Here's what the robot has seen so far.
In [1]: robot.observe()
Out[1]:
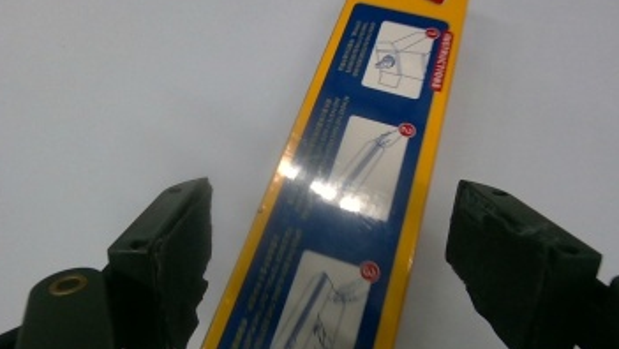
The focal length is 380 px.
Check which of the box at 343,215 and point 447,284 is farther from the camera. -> point 447,284
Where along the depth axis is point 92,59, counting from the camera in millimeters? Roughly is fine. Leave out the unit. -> 223
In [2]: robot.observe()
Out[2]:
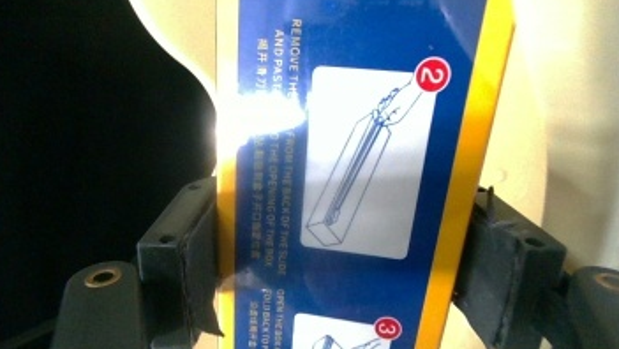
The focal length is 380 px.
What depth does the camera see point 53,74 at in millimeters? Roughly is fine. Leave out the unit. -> 716
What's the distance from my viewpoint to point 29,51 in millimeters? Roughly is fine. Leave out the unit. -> 684
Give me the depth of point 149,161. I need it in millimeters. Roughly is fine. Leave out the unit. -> 827
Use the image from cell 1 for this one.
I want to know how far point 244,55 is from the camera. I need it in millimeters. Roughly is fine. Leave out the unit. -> 228
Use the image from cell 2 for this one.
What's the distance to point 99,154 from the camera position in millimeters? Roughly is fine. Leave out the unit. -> 793
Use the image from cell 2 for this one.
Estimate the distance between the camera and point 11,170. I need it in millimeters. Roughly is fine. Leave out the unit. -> 707
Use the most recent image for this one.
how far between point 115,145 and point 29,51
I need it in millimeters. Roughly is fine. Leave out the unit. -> 225
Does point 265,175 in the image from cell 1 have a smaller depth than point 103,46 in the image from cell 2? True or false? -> true
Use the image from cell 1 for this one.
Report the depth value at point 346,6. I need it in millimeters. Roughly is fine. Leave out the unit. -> 171
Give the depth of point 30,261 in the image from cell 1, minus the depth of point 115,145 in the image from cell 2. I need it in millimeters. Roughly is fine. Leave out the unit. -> -633
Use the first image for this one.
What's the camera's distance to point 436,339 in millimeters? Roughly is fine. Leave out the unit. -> 161
